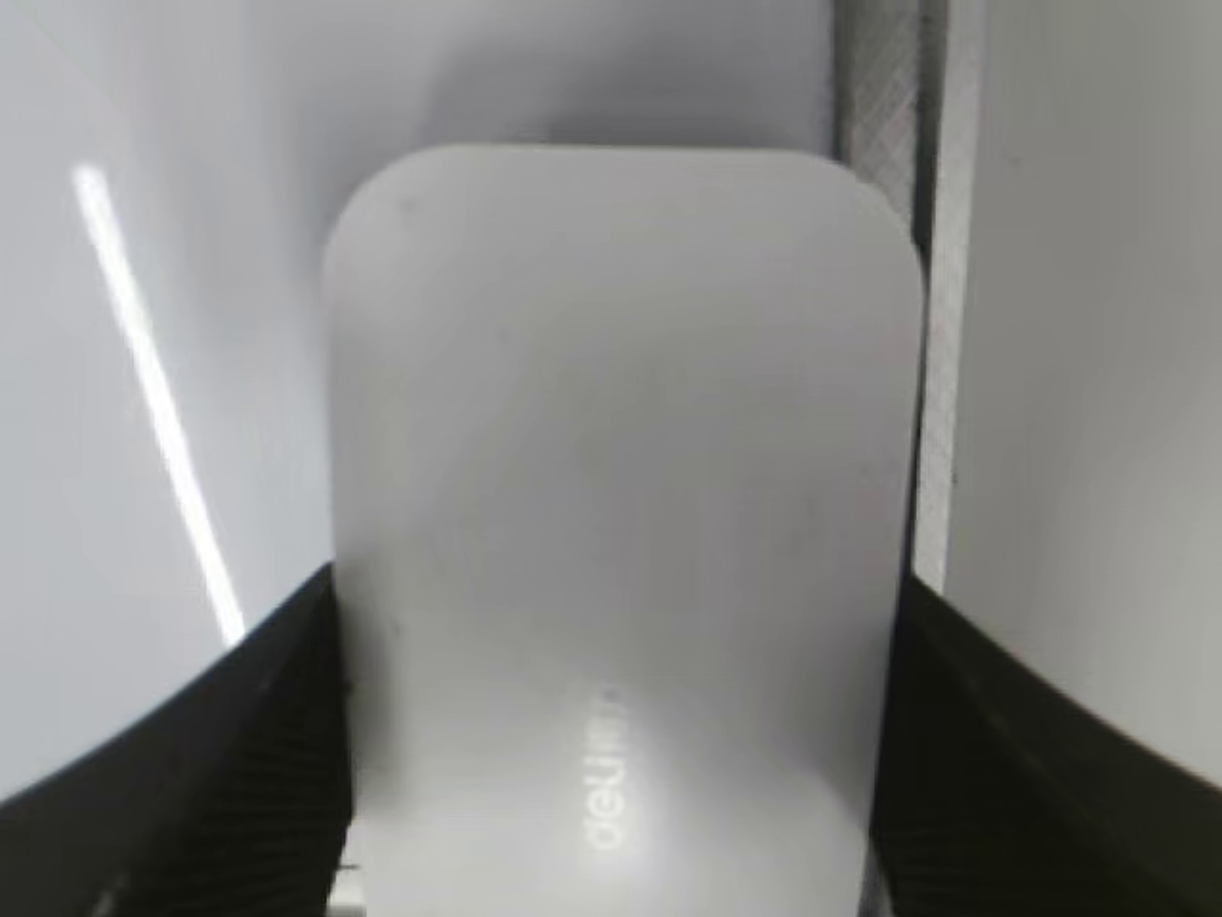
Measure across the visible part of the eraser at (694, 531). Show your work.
Real span ≈ 6.0 cm
Opposite edges: (335, 531), (904, 531)
Span in pixels = 904 - 335 = 569 px
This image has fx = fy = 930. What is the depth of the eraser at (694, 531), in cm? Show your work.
Depth = focal length * real span / span in pixels = 930 * 6.0 / 569 = 9.8 cm
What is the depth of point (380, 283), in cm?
9.3
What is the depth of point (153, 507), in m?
0.177
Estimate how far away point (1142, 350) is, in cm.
15.3
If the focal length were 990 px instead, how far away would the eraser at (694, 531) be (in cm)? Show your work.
Depth = focal length * real span / span in pixels = 990 * 6.0 / 569 = 10.4 cm
